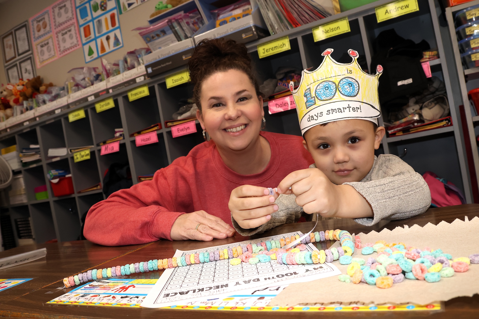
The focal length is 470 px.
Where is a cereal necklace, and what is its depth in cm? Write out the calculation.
Pixel: (236, 255)
Opposite edges: (63, 279), (350, 241)
Apparent size = √((350 - 63)² + (279 - 241)²) = 290 px
Actual size ≈ 47.1 cm
Depth = focal length × actual size / apparent size = 470 × 47.1 / 290 = 76.3 cm
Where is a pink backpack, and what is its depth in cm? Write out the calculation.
Pixel: (443, 191)
Opposite edges: (422, 175), (460, 204)
Apparent size = √((460 - 422)² + (204 - 175)²) = 48 px
Actual size ≈ 14.7 cm
Depth = focal length × actual size / apparent size = 470 × 14.7 / 48 = 143.9 cm
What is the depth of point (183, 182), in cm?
129.2
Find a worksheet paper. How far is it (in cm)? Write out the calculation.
Pixel: (230, 276)
Opposite edges: (148, 293), (332, 264)
Apparent size = √((332 - 148)² + (293 - 264)²) = 186 px
Actual size ≈ 25.4 cm
Depth = focal length × actual size / apparent size = 470 × 25.4 / 186 = 64.2 cm
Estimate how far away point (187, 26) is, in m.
1.888
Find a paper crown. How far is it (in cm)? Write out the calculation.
Pixel: (336, 93)
Opposite edges: (295, 101), (378, 84)
Apparent size = √((378 - 295)² + (101 - 84)²) = 85 px
Actual size ≈ 17.7 cm
Depth = focal length × actual size / apparent size = 470 × 17.7 / 85 = 97.9 cm
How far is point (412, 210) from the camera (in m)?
0.832
